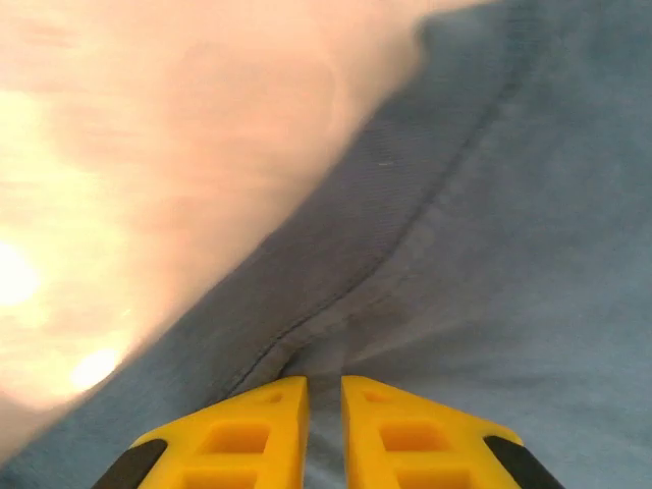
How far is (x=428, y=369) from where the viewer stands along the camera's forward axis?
9.4 centimetres

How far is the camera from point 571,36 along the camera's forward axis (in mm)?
80

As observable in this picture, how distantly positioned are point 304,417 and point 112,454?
0.137ft

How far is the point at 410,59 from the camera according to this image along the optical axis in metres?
0.07

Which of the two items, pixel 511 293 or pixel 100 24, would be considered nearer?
pixel 100 24

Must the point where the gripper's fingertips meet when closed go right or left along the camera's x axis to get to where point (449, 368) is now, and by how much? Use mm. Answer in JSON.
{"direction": "right", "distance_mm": 30}

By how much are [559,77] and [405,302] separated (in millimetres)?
57

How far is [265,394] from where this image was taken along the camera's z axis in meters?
0.08

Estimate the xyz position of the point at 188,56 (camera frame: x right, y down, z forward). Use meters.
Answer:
(-0.023, -0.033, 0.069)

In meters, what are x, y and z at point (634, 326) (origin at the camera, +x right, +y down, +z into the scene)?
(0.080, 0.021, 0.101)

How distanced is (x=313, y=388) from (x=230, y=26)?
73 mm

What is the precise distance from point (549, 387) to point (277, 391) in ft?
0.24

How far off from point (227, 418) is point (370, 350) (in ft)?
0.11

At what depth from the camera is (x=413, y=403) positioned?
7.4 cm

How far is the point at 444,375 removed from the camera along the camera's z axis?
0.316 ft

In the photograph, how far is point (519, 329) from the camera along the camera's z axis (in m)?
0.10

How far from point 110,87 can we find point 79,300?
41mm

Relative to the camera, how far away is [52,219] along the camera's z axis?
7.3 cm

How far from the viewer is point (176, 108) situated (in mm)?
71

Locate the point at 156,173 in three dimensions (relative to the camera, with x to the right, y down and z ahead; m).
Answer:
(-0.030, -0.013, 0.074)

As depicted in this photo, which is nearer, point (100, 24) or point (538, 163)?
point (100, 24)

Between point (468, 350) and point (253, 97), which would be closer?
point (253, 97)

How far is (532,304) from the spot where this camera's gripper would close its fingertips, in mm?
55

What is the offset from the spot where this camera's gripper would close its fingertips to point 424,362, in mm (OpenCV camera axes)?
(23, -8, 0)
